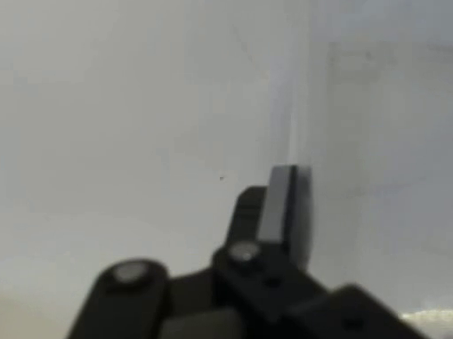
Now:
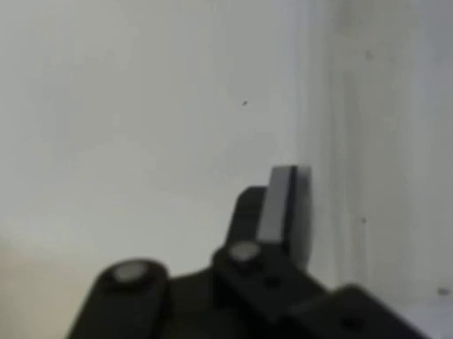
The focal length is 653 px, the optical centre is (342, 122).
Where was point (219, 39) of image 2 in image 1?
[201, 119]
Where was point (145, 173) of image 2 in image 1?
[118, 229]
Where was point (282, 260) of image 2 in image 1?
on the gripper
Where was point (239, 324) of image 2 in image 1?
on the gripper
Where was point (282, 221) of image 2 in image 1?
on the gripper
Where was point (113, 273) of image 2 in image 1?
on the gripper
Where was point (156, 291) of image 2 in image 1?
on the gripper
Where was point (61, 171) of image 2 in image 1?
[38, 220]
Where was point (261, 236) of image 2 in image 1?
on the gripper
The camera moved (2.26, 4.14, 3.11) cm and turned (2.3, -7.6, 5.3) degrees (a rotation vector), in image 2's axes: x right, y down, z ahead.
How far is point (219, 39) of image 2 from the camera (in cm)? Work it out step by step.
In image 1: (201, 119)
Lens distortion: small
Corrected for the turn = (201, 119) rotated by (-2.3, 7.6, -5.3) degrees = (291, 154)
Disparity in y = 154 - 39 = 115 px
Pixels from centre = 154 - 122 = 32 px
Depth = (focal length * move down - pixels from centre * move ahead) / disparity = (653 * 4.14 - 32 * 3.11) / 115 = (2703.42 - 99.52) / 115 = 2603.9 / 115 = 22.6 cm
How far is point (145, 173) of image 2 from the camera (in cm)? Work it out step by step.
In image 1: (118, 229)
Lens distortion: small
Corrected for the turn = (118, 229) rotated by (-2.3, 7.6, -5.3) degrees = (221, 268)
Disparity in y = 268 - 173 = 95 px
Pixels from centre = 268 - 122 = 146 px
Depth = (focal length * move down - pixels from centre * move ahead) / disparity = (653 * 4.14 - 146 * 3.11) / 95 = (2703.42 - 454.06) / 95 = 2249.36 / 95 = 23.7 cm
